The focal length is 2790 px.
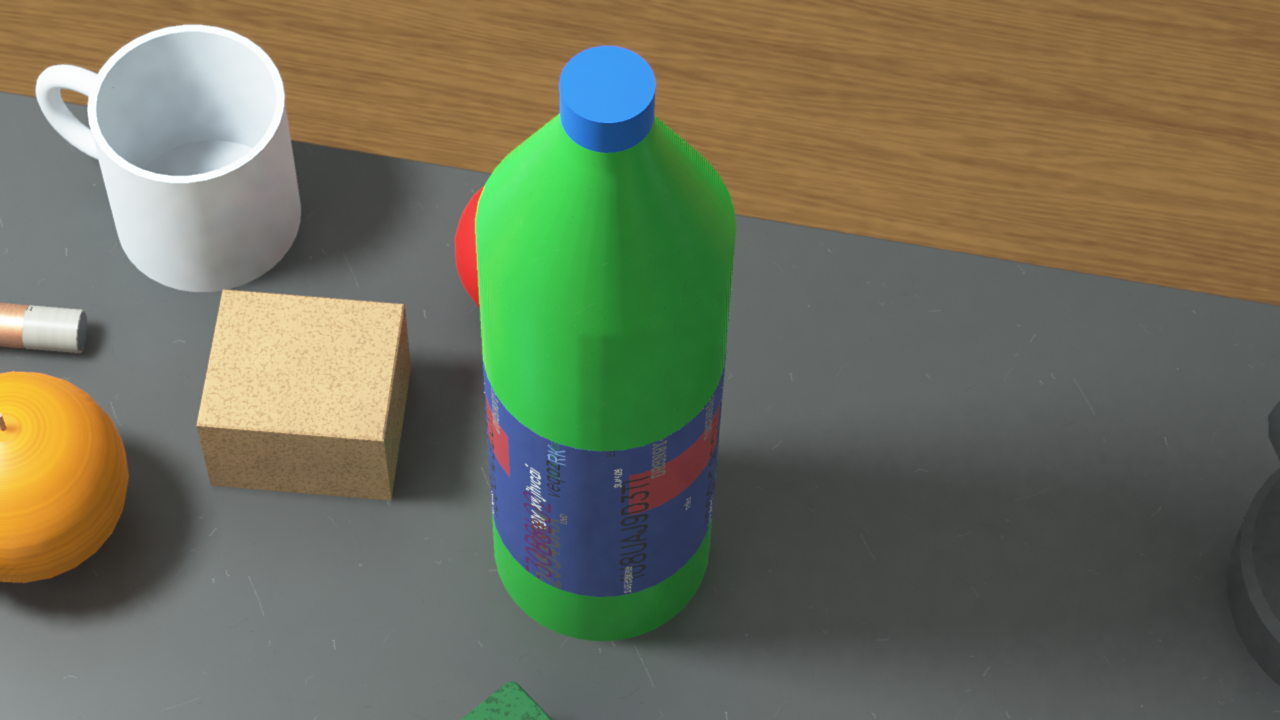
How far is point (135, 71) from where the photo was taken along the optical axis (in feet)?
3.855

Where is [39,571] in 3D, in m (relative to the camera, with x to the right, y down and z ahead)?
(-0.234, 0.083, 1.089)

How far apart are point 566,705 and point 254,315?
203mm

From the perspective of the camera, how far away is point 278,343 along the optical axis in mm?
1126

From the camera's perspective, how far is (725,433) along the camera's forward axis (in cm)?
116.7

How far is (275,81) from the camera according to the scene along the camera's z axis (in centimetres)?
115.5

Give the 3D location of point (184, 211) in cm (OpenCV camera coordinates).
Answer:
(-18.7, -6.1, 114.6)

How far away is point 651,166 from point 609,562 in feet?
0.707

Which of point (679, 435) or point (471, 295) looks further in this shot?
point (471, 295)

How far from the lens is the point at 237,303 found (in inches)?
44.70

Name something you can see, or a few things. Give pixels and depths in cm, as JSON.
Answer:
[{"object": "bottle", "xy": [604, 355], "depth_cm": 92.8}, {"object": "mug", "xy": [188, 130], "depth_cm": 122.6}]

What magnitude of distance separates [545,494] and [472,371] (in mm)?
168

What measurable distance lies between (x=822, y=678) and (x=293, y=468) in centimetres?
22.9

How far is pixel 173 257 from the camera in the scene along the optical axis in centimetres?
117.7

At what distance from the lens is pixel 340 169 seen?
123.3cm

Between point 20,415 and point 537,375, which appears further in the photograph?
point 20,415

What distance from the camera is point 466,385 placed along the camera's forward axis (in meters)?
1.177

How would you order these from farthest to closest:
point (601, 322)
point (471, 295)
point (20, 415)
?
point (471, 295) > point (20, 415) > point (601, 322)
